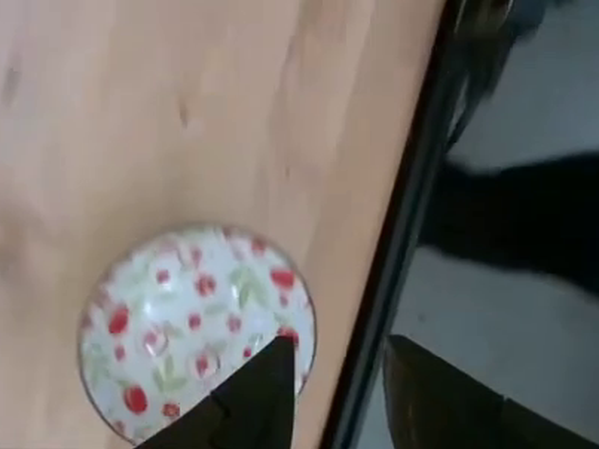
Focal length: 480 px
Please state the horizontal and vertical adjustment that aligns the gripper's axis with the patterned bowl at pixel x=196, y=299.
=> 0.058 m to the left; 0.053 m down
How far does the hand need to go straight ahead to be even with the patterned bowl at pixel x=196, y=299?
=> 0.158 m
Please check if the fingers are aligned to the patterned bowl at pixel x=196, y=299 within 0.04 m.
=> no
